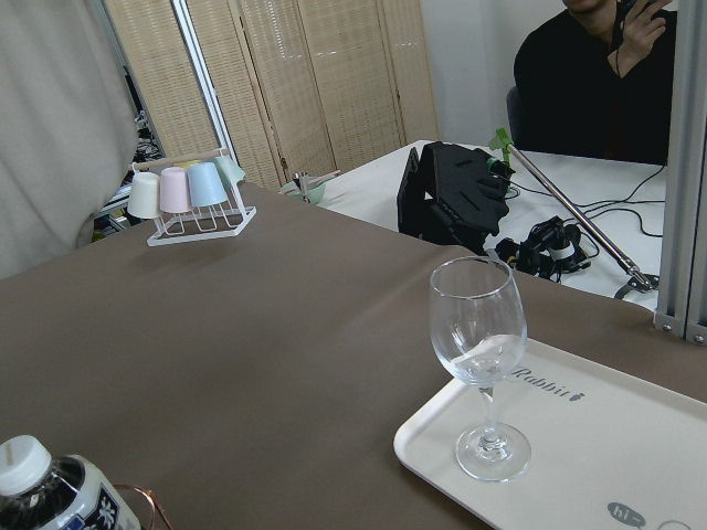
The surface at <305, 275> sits 889 mm from the camera.
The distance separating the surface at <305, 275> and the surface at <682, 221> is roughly 565 mm.
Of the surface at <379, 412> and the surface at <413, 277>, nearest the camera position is the surface at <379, 412>.
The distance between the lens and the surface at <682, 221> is 508 mm.
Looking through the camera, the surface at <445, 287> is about 414 mm away.
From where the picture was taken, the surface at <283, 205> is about 1227 mm away.
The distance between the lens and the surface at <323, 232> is 1036 mm.
